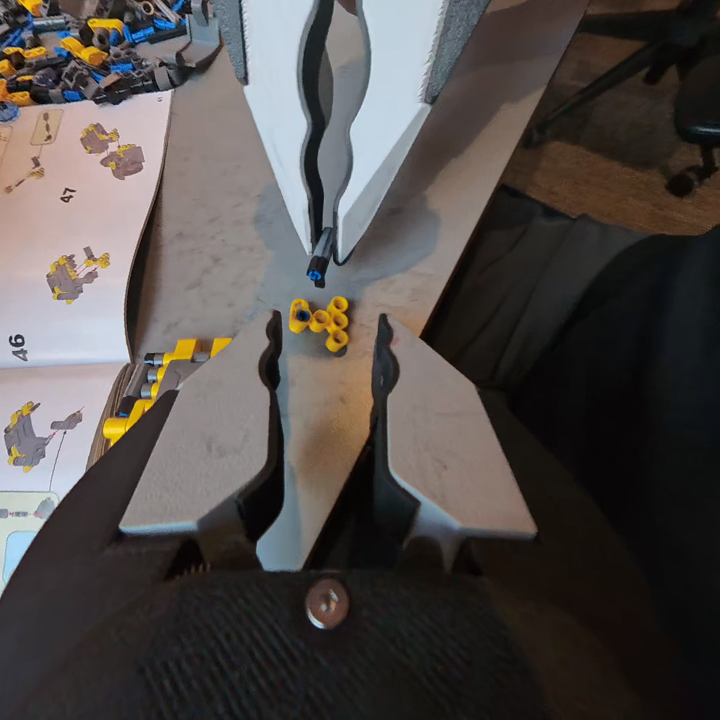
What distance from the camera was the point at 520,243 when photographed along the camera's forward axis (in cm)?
28.5

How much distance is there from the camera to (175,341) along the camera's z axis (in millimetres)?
164

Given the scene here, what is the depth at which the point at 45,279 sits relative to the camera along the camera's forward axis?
0.522 feet

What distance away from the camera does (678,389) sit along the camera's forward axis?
0.482 ft

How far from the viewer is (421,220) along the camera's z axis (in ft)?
0.600

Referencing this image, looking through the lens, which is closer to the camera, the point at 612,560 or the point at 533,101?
the point at 612,560

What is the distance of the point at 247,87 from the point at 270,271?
0.246 feet

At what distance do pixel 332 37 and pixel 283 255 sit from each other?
0.165m

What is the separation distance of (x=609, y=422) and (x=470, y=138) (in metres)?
0.157

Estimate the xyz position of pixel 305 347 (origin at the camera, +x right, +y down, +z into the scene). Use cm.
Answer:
(-2.6, -0.6, 16.2)

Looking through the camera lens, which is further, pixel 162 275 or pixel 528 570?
pixel 162 275

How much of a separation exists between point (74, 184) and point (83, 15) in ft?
0.485

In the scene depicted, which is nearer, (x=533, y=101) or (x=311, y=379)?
(x=311, y=379)

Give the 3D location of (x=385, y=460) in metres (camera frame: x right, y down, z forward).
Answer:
(0.005, 0.021, 0.076)

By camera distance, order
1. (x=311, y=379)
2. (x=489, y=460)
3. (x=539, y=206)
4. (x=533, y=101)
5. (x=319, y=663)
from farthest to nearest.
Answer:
(x=539, y=206)
(x=533, y=101)
(x=311, y=379)
(x=489, y=460)
(x=319, y=663)

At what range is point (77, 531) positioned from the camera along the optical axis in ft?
0.194

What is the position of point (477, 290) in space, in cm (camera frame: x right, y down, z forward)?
(8.6, -5.3, 28.0)

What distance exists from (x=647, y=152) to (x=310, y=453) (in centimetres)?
133.3

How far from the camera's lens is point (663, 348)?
15.8 centimetres

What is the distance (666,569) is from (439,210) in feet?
0.545

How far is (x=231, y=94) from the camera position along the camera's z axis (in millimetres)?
214

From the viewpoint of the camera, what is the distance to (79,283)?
6.24 inches

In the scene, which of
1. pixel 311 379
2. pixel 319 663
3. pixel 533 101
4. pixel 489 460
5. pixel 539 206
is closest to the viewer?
pixel 319 663
